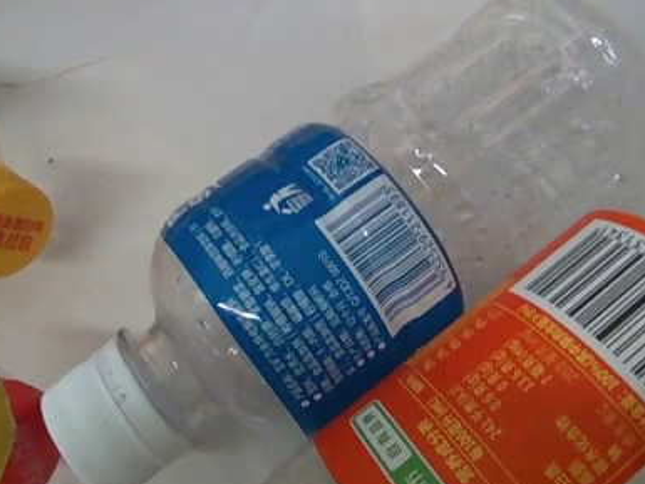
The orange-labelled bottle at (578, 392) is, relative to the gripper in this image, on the right.
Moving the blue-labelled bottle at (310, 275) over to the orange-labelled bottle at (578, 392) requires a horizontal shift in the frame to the right.
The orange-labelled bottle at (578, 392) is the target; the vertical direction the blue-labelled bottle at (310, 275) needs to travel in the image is down.
